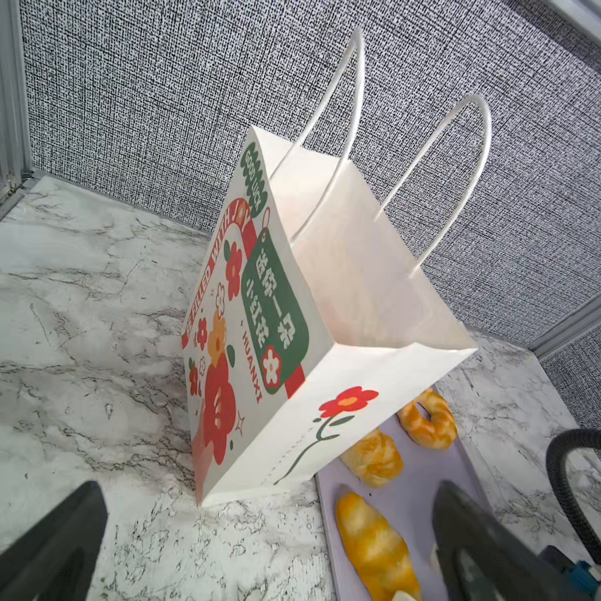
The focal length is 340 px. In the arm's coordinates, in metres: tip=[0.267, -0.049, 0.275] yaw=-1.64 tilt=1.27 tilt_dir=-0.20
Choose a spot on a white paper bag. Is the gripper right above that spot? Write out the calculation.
White paper bag: at (319, 332)
Going straight down, the gripper lands at: (133, 600)
Error right in the picture ≈ 0.037 m
Error up in the picture ≈ 0.078 m
Picture right, in the arm's axes = (cos(yaw), sin(yaw)) = (cos(-1.64), sin(-1.64)) = (-0.069, -0.998)
Picture up, in the arm's axes = (-sin(yaw), cos(yaw)) = (0.998, -0.069)
Move = error right * picture right + error up * picture up = 0.037 * (-0.069, -0.998) + 0.078 * (0.998, -0.069) = (0.075, -0.042) m
Target = tip + move = (0.267, -0.049) + (0.075, -0.042) = (0.342, -0.091) m
Distance to move = sqrt(0.075^2 + (-0.042)^2) = 0.086 m
Lined up (within 0.02 m)? 0.086 >= 0.02, so no
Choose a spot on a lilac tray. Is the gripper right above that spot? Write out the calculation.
Lilac tray: at (403, 499)
Going straight down, the gripper lands at: (133, 600)
Error right in the picture ≈ 0.303 m
Error up in the picture ≈ 0.101 m
Picture right, in the arm's axes = (cos(yaw), sin(yaw)) = (cos(-1.64), sin(-1.64)) = (-0.069, -0.998)
Picture up, in the arm's axes = (-sin(yaw), cos(yaw)) = (0.998, -0.069)
Move = error right * picture right + error up * picture up = 0.303 * (-0.069, -0.998) + 0.101 * (0.998, -0.069) = (0.080, -0.309) m
Target = tip + move = (0.267, -0.049) + (0.080, -0.309) = (0.347, -0.358) m
Distance to move = sqrt(0.080^2 + (-0.309)^2) = 0.319 m
Lined up (within 0.02 m)? 0.319 >= 0.02, so no
